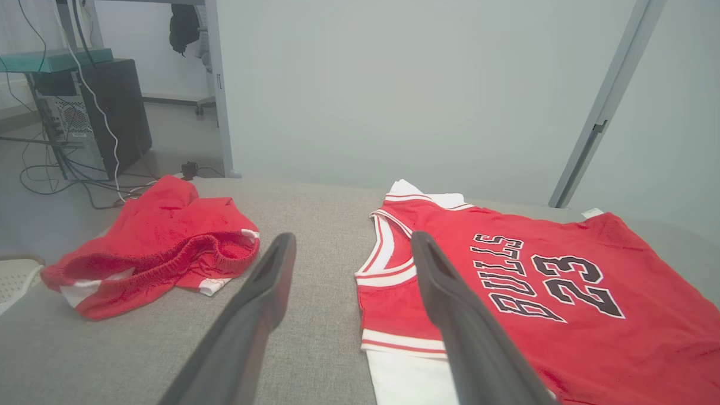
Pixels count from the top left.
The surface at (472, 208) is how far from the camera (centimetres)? 48.8 cm
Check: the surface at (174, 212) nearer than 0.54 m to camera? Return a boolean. true
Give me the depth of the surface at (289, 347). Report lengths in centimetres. 24.5 cm
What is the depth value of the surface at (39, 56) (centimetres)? 92.7 cm
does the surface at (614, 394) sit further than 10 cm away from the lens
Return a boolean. true
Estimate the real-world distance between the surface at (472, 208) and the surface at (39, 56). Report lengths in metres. 1.433 m
